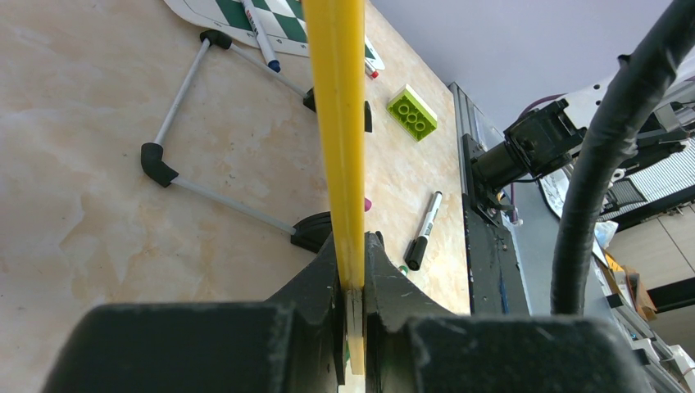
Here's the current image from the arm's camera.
Measured against the lime-green plastic brick and the marker seen at (x=254, y=18), the gripper tips sit closer to the marker.
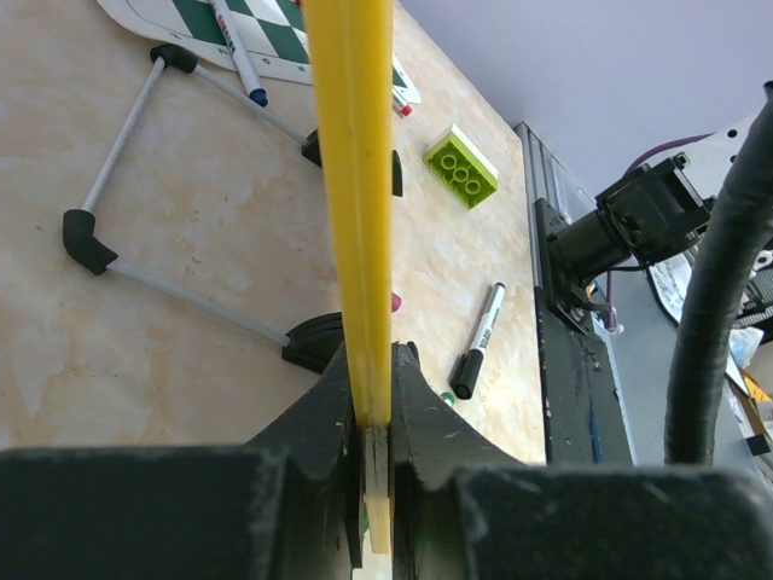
Measured against the lime-green plastic brick and the marker seen at (x=239, y=54), the gripper tips sit closer to the marker.
